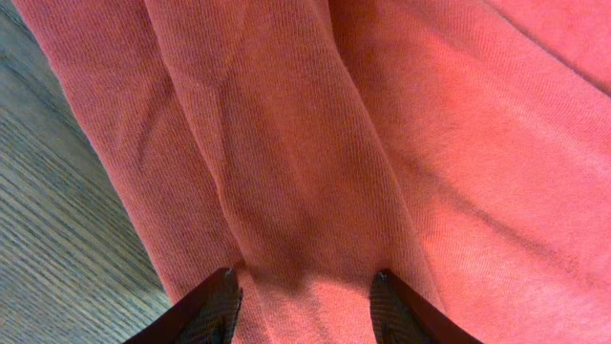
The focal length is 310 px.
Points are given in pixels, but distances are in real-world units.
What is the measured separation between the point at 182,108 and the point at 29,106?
1.68 inches

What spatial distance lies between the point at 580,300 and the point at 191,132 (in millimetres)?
170

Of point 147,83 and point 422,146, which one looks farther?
point 422,146

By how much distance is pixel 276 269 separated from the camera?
0.311 ft

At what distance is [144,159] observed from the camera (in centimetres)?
8.9

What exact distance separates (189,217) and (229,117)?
0.033 metres

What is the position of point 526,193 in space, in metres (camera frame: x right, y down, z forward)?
(0.088, 0.009, 0.121)

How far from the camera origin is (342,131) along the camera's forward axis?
0.291 feet

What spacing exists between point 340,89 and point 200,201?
53 millimetres

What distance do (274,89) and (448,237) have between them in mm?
84

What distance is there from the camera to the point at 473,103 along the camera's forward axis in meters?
0.113

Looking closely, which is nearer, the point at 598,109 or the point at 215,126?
the point at 215,126

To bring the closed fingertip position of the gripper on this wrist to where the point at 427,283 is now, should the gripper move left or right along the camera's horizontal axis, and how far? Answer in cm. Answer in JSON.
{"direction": "right", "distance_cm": 4.0}

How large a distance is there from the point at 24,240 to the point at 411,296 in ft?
0.356

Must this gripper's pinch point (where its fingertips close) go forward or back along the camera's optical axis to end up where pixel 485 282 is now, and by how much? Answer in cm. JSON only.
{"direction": "forward", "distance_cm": 2.6}

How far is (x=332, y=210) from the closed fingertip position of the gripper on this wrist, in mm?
25

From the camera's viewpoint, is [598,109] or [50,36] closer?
[50,36]

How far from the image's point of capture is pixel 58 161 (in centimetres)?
8.9

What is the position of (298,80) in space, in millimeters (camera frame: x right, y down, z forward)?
(-1, -25, 86)

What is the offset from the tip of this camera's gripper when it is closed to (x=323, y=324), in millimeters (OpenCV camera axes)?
(7, 15, 5)

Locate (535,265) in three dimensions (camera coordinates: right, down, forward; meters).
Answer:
(0.094, 0.038, 0.124)

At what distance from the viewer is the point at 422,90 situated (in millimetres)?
109

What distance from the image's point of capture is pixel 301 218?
0.307 ft

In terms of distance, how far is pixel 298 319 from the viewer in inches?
3.87

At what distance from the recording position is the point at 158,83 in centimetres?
8.7
